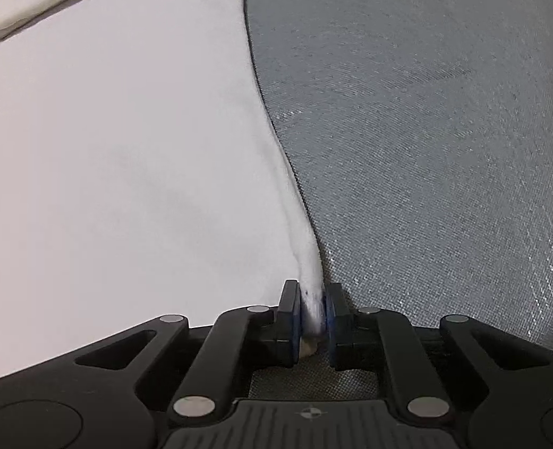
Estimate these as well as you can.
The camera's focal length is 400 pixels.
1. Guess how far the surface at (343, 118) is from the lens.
207 millimeters
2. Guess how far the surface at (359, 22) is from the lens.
228 millimeters
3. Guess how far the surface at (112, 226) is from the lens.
212 millimeters
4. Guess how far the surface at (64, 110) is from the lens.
254 millimeters
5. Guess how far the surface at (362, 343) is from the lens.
93 millimeters
